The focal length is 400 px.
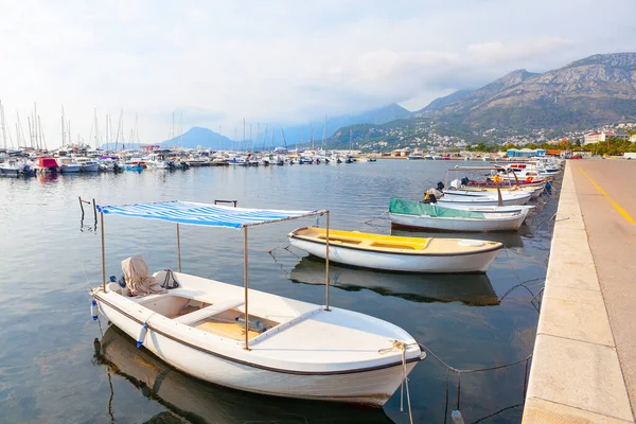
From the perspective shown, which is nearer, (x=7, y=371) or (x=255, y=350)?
(x=255, y=350)

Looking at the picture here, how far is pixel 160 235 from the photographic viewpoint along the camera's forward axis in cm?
2209

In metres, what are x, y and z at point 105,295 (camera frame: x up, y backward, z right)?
(-1.97, -9.52, -5.03)

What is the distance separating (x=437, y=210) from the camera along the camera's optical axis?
22609 millimetres

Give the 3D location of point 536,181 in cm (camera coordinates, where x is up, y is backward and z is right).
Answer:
(303, -4031, 2194)

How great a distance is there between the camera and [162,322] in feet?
26.2

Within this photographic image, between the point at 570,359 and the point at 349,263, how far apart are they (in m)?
10.6

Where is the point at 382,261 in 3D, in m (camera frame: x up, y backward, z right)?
(-1.84, -15.01, 2.39)

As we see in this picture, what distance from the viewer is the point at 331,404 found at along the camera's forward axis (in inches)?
273

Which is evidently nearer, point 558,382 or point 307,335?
point 558,382

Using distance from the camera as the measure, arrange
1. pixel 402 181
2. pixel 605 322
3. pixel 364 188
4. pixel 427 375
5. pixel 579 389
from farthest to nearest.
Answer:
1. pixel 402 181
2. pixel 364 188
3. pixel 427 375
4. pixel 605 322
5. pixel 579 389

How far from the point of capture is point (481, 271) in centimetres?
1498

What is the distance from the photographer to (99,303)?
32.4ft

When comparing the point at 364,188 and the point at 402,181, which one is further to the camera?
the point at 402,181

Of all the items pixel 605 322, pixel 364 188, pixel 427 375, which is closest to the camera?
pixel 605 322

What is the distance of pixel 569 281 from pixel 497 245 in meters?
5.86

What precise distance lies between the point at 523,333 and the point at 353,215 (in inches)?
798

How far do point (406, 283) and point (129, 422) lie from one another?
9.75m

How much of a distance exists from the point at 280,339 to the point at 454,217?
17.5 meters

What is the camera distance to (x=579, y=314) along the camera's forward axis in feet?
22.5

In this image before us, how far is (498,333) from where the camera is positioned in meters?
10.1

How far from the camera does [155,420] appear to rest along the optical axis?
7.03m

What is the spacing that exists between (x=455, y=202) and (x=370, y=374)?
82.5ft
